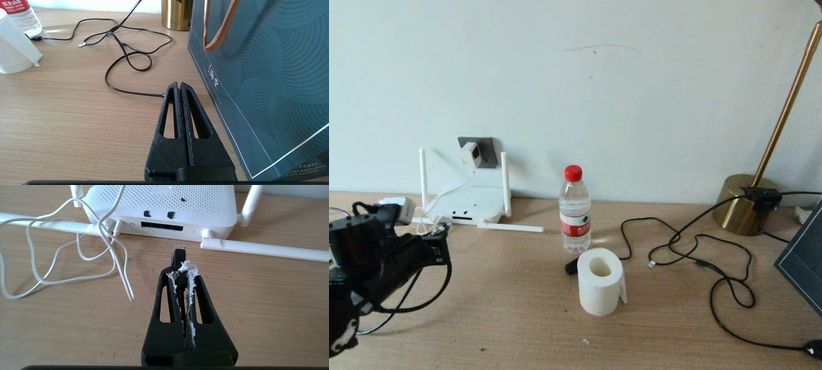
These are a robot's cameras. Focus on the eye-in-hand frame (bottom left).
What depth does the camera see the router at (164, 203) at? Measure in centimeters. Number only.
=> 21.6
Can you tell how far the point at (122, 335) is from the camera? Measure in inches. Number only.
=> 7.1
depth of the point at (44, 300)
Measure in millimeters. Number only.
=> 196
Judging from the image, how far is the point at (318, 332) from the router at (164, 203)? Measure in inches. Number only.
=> 9.1
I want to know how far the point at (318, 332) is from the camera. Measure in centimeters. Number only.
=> 18.2
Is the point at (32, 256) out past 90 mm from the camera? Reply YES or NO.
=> YES
